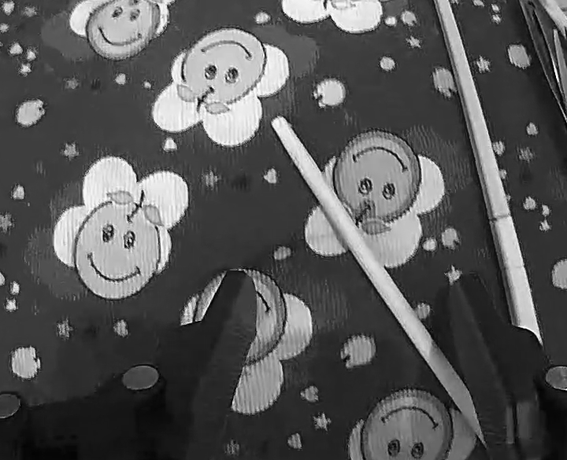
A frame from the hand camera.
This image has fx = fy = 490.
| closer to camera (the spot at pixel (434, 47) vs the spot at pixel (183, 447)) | The spot at pixel (183, 447) |
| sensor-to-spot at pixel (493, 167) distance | 13.0 cm |
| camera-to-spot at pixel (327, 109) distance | 13.8 cm |
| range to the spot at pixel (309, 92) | 13.8 cm |
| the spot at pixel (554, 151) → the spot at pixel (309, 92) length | 8.1 cm |
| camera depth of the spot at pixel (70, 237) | 12.9 cm |
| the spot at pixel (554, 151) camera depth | 13.7 cm |
